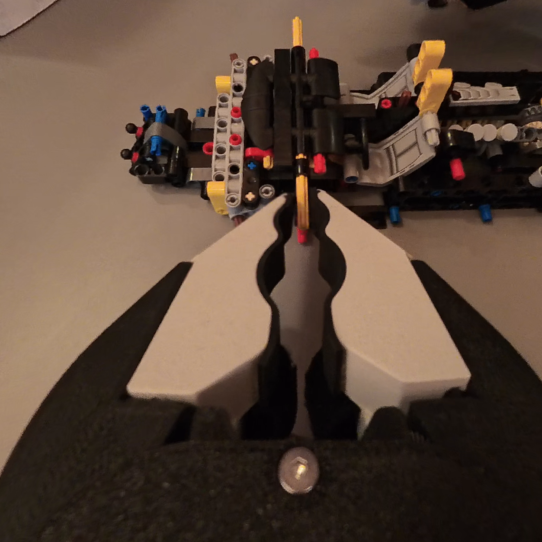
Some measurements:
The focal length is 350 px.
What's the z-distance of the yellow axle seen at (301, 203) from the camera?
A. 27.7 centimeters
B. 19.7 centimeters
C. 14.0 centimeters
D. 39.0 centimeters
C
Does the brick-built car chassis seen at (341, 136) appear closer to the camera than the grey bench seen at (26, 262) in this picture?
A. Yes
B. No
A
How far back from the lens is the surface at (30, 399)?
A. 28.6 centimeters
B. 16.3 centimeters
B
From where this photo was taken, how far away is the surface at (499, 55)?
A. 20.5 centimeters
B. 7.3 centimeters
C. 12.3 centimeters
A
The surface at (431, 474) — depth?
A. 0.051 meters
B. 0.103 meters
A
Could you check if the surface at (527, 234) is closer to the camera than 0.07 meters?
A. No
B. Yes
A
